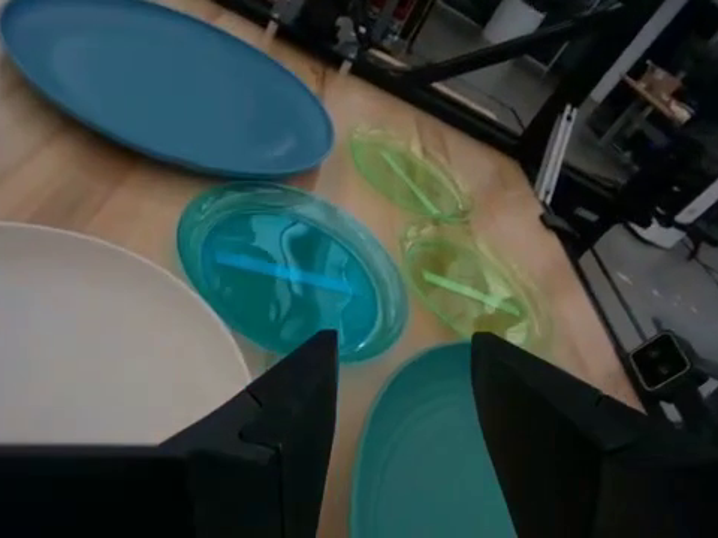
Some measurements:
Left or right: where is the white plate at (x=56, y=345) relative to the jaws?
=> Left.
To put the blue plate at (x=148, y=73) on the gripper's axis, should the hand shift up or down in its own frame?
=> Up.
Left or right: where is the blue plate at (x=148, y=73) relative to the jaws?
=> Left.
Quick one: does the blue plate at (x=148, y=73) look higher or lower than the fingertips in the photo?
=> Higher.
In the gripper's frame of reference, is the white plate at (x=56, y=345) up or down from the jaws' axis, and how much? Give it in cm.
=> Down: 4cm.
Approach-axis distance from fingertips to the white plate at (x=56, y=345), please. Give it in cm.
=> 9cm.
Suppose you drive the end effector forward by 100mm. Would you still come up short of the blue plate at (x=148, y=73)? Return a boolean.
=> True
